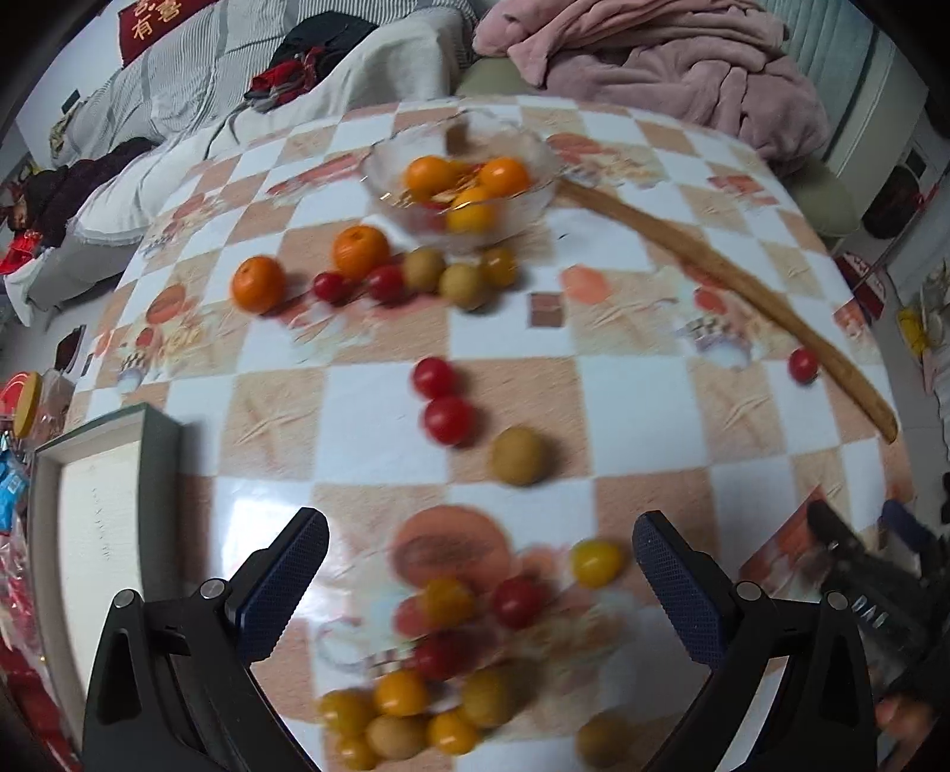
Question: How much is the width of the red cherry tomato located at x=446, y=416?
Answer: Around 22 mm.

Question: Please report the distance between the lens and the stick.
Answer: Around 190 mm.

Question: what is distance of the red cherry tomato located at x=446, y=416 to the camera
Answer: Around 156 mm.

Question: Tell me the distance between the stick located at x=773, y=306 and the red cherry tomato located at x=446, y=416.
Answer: Around 237 mm.

